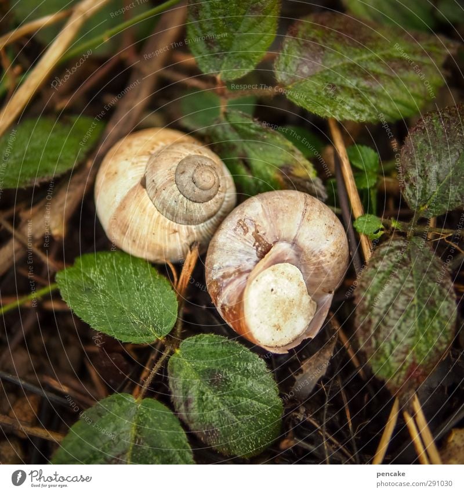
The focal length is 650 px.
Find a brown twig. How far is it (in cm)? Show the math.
Position in the image: (350, 182)
Edges: (332, 118), (368, 259)
Size in the image = √((368 - 332)² + (259 - 118)²) = 146 px
True size ≈ 4.0 cm
Depth = focal length · true size / size in the image = 650 · 4.0 / 146 = 17.8 cm
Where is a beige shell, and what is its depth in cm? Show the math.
Position in the image: (276, 267)
Edges: (256, 343), (297, 192)
Size in the image = √((297 - 256)² + (343 - 192)²) = 156 px
True size ≈ 3.9 cm
Depth = focal length · true size / size in the image = 650 · 3.9 / 156 = 16.2 cm
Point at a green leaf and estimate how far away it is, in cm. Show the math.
Position in the image: (359, 68)
Edges: (275, 61), (442, 76)
Size in the image = √((442 - 275)² + (76 - 61)²) = 168 px
True size ≈ 4.6 cm
Depth = focal length · true size / size in the image = 650 · 4.6 / 168 = 17.8 cm
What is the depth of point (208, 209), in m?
0.169
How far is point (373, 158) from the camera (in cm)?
18.0
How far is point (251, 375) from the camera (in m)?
0.169
